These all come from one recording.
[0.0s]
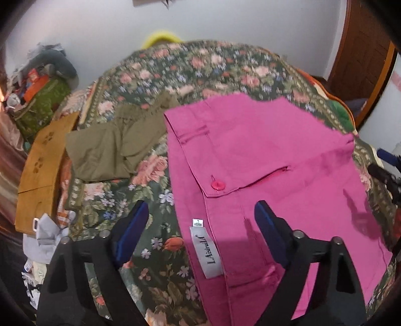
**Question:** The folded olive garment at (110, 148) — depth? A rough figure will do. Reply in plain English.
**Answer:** About 31 cm from the camera.

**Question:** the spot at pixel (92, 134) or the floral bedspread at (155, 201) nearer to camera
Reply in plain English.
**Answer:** Pretty sure it's the floral bedspread at (155, 201).

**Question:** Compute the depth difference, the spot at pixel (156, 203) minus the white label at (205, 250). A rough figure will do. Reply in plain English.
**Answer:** The spot at pixel (156, 203) sits 6 cm further back.

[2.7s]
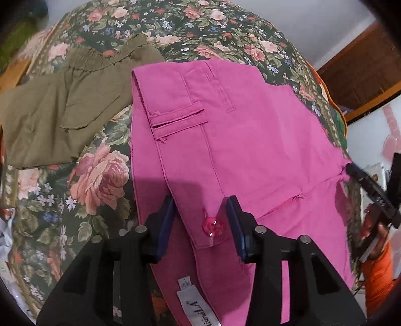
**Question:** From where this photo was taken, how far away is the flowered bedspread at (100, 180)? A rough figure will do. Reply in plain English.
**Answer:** Close to 10 cm.

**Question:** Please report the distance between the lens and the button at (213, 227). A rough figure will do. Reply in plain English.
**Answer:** Its depth is about 10 cm.

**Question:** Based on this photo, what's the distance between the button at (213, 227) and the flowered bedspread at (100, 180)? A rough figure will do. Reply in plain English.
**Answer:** Straight line: 9 cm.

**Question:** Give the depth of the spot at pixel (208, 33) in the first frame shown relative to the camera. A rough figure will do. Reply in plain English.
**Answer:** Depth: 98 cm.

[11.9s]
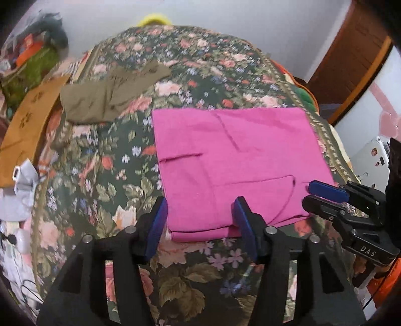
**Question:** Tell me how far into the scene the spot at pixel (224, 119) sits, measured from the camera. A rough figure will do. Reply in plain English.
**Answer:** The spot at pixel (224, 119) sits about 23 cm away.

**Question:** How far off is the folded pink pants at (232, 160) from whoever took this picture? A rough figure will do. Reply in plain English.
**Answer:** Somewhere near 17 cm.

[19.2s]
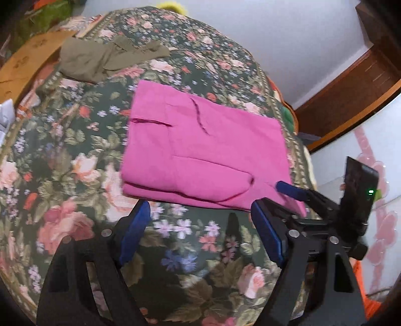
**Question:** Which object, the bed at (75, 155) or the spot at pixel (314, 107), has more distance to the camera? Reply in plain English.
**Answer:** It's the spot at pixel (314, 107).

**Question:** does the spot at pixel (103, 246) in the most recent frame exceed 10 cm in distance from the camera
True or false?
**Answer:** false

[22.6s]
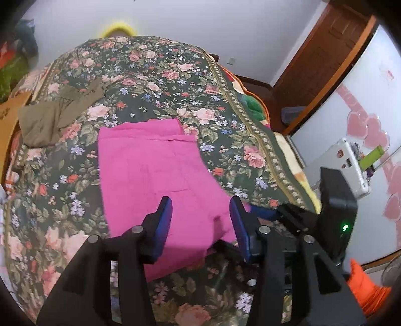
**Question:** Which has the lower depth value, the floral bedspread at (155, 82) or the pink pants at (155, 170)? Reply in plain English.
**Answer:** The pink pants sits closer.

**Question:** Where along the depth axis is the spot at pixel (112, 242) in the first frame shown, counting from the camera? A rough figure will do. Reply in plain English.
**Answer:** It's about 6 cm away.

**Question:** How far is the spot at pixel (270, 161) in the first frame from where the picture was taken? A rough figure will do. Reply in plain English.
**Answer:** I'd estimate 21 cm.

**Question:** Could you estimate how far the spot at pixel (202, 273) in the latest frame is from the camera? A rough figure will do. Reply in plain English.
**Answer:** Roughly 13 cm from the viewpoint.

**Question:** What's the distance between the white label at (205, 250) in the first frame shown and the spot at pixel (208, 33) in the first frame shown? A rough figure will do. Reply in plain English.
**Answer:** Roughly 146 cm.

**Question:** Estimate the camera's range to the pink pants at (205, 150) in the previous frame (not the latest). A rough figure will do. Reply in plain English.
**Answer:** Roughly 18 cm from the viewpoint.

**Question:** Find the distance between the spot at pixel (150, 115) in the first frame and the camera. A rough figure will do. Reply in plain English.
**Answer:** Close to 35 cm.

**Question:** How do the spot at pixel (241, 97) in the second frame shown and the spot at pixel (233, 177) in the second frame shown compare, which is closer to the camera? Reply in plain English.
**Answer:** It's the spot at pixel (233, 177) in the second frame shown.

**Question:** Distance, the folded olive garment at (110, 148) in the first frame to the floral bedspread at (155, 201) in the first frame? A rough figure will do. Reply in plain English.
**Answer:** Around 21 cm, point to point.

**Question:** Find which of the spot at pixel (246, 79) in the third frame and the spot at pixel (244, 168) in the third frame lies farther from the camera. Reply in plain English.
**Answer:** The farther one is the spot at pixel (246, 79) in the third frame.

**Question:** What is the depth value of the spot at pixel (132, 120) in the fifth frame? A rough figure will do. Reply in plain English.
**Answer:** It's 29 cm away.

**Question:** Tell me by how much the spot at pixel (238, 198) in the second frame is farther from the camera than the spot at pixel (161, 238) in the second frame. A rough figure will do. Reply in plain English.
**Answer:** Depth difference is 5 cm.

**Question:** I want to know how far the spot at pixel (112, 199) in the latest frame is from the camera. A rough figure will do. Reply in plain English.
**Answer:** The depth is 16 cm.

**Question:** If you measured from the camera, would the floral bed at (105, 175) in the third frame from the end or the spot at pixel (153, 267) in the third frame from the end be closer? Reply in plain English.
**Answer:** The spot at pixel (153, 267) in the third frame from the end is closer to the camera.

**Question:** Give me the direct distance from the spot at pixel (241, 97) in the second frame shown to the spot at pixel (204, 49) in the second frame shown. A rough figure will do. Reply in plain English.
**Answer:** Somewhere around 11 cm.

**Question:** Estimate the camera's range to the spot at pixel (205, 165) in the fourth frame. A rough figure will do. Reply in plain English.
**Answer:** I'd estimate 16 cm.

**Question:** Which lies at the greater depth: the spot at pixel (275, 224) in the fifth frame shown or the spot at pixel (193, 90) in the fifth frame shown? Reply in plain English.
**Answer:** The spot at pixel (193, 90) in the fifth frame shown sits farther back.

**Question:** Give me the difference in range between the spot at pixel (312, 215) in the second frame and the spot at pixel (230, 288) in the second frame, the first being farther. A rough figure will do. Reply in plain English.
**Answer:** About 6 cm.

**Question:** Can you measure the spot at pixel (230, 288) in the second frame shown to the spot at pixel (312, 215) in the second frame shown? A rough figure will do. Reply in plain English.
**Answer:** Straight line: 13 cm.

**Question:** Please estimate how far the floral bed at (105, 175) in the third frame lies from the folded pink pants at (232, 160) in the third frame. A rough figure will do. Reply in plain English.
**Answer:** About 16 cm apart.

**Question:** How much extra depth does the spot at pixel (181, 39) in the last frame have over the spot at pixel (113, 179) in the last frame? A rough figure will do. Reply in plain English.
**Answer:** Around 94 cm deeper.

